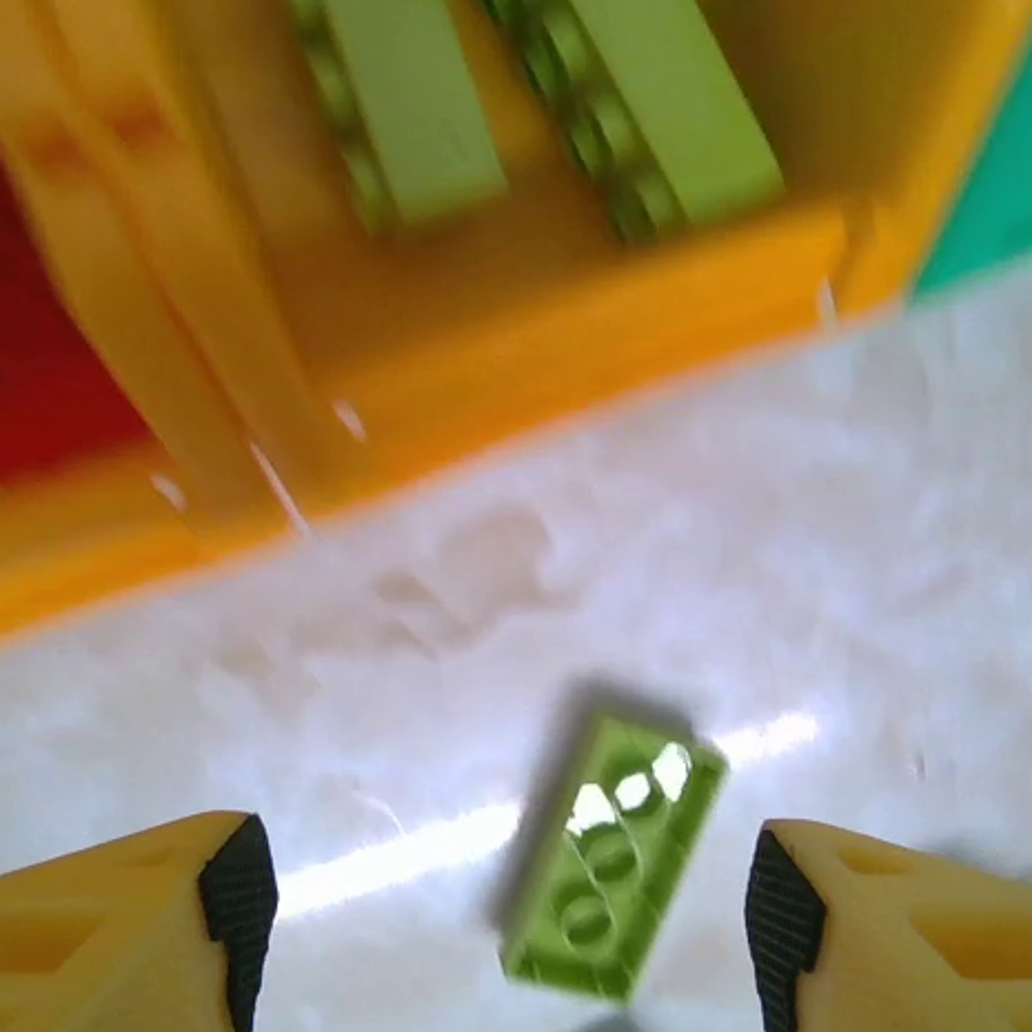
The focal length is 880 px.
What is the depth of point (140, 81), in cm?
9.5
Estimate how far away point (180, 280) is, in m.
0.10
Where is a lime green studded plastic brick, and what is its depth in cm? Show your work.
Pixel: (391, 76)
Edge pixels: (329, 121), (468, 77)
Apparent size = √((468 − 329)² + (121 − 77)²) = 146 px
True size ≈ 2.5 cm
Distance from the camera = focal length × true size ÷ apparent size = 880 × 2.5 ÷ 146 = 15.1 cm
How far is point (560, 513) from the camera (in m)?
0.19
